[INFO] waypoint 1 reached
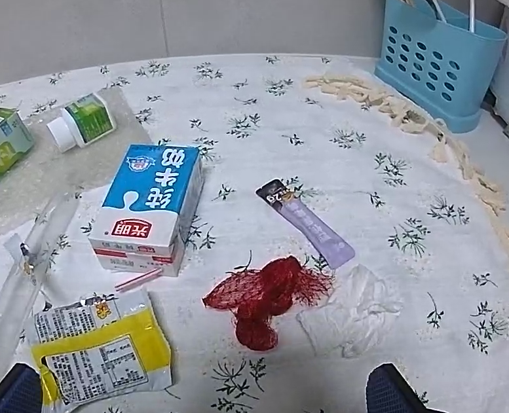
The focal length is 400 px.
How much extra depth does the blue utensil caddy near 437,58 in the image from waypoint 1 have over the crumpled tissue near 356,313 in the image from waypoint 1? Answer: Estimated 154 mm.
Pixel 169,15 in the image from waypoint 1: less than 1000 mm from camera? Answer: yes
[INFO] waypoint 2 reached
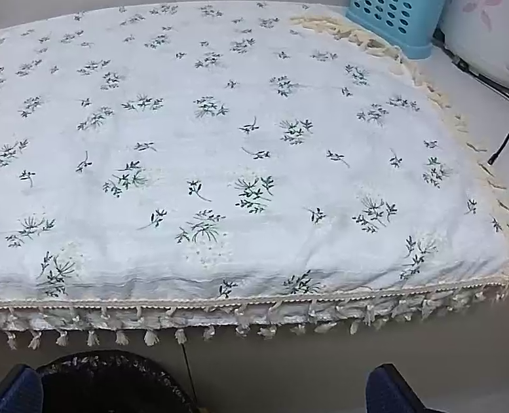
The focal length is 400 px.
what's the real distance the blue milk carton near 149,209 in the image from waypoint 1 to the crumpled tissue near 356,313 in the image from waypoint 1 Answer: That's roughly 170 mm.
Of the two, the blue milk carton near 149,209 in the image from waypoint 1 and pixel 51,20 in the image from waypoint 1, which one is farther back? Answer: Pixel 51,20 in the image from waypoint 1 is further away.
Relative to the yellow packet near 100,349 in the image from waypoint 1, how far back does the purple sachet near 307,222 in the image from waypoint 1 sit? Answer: 93 mm behind.
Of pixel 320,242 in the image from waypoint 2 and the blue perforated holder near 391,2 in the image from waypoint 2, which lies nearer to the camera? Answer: Pixel 320,242 in the image from waypoint 2 is closer.
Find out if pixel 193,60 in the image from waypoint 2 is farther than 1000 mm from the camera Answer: no
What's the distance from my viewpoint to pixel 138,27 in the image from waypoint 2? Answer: That's 577 mm.
